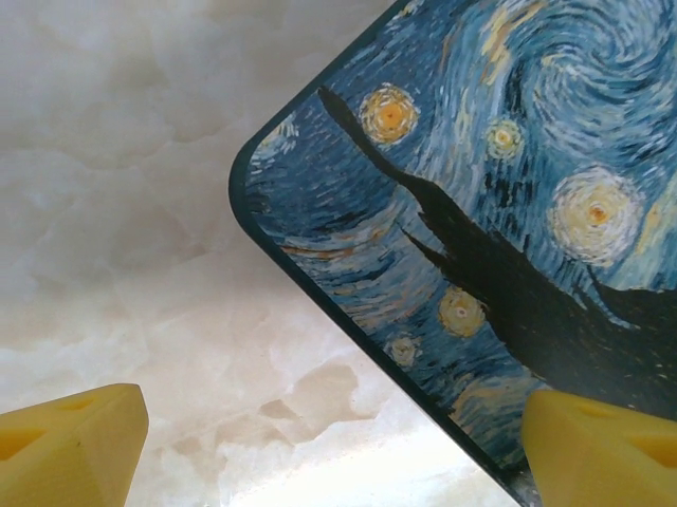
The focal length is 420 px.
Question: Distance of the surface at x=23, y=191 from the lens in inches?
Answer: approximately 6 inches

Question: I wonder if the surface at x=325, y=418 is further away from the camera than the surface at x=588, y=184. Return a boolean.
Answer: true

Question: Looking at this photo, what's the depth of the surface at x=29, y=396 in inches?
Answer: approximately 6 inches

Question: Tell me the distance from the camera to the surface at x=326, y=431. Measure in inches.
Answer: approximately 7 inches

Question: what depth is the surface at x=358, y=383 at
Measure in inches.
Answer: approximately 7 inches

